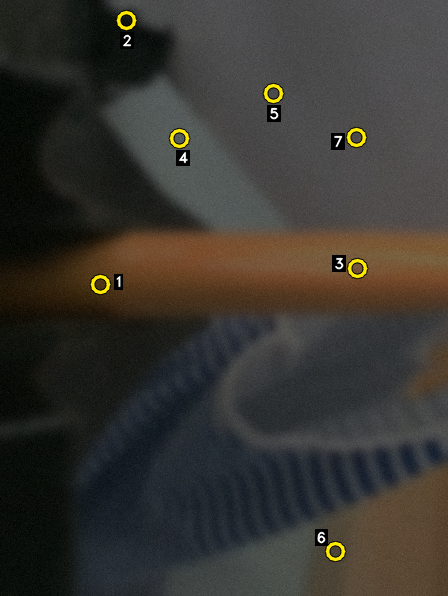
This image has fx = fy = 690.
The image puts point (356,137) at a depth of 93.4 cm.
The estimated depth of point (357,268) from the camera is 9.7 cm.
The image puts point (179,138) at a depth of 85.3 cm.
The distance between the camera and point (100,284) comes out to 9.3 cm.
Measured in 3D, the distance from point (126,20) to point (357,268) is 54.9 cm.
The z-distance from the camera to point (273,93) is 93.6 cm.
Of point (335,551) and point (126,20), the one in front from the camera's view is point (126,20).
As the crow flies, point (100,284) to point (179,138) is 78.6 cm.
